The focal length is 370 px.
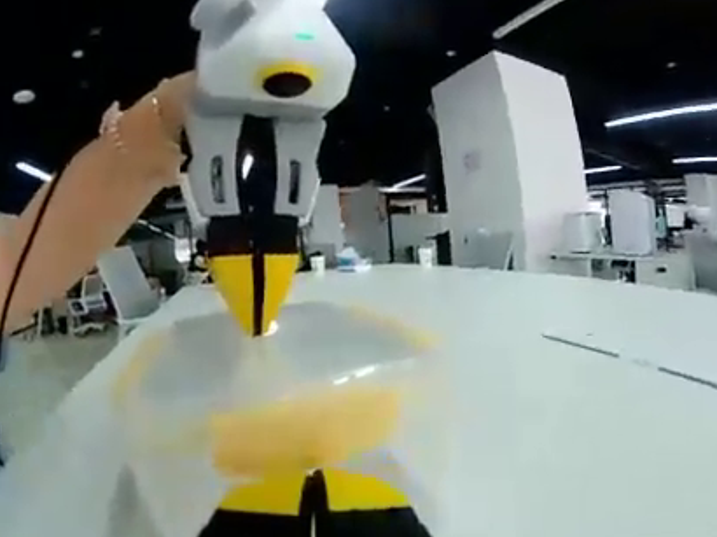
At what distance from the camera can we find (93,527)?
11.5 cm

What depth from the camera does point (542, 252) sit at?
2.842 m

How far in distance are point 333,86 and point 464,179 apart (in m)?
3.540

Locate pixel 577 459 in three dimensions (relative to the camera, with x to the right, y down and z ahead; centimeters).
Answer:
(13.8, 10.8, 17.3)

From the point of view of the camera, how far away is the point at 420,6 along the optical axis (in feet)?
8.054

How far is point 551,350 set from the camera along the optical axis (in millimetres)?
383

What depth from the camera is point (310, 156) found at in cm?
20.4

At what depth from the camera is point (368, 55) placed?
3.165 m

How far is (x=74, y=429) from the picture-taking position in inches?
8.69

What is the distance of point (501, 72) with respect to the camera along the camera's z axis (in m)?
2.744

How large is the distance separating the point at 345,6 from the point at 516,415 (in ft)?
10.294

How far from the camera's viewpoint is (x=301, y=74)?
152mm

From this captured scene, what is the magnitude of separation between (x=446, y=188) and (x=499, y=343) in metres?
3.551

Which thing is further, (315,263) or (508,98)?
(508,98)

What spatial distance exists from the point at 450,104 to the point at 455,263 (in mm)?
1655

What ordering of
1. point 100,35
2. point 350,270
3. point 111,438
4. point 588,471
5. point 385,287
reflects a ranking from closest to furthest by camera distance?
point 588,471 < point 111,438 < point 385,287 < point 350,270 < point 100,35

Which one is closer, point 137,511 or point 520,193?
point 137,511

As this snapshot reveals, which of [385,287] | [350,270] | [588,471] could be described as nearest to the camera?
[588,471]

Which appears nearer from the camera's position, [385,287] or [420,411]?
[420,411]

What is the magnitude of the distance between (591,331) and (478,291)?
44.5 cm

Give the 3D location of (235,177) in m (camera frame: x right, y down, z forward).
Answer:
(-0.063, -0.049, 0.183)

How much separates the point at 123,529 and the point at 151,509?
0.021 m

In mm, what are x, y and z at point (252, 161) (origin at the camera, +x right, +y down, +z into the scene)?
(-58, -61, 196)
